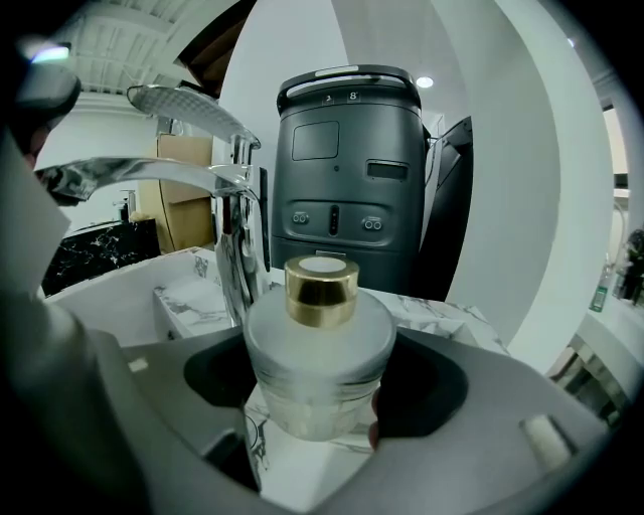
What's the extra depth of the spot at pixel column 287, row 140 beyond the chrome faucet at column 236, row 232?

Along the optical axis, the spot at pixel column 287, row 140 lies beyond the chrome faucet at column 236, row 232 by 353 mm.

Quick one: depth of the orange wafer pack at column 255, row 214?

I can't see the orange wafer pack here.

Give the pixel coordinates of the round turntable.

I'd need a view that shows the round turntable, and this one doesn't.

Give a pixel on the frosted white bottle, and its distance along the optical axis in millimeters.

column 320, row 367, 46 mm

How much distance separates the camera from the gold cap at column 320, row 291?

From where the picture was taken, the gold cap at column 320, row 291 is about 53 mm away.

How far away from the viewer does the spot at pixel column 237, row 199 sit?

The camera is separated from the spot at pixel column 237, row 199 by 90 mm.

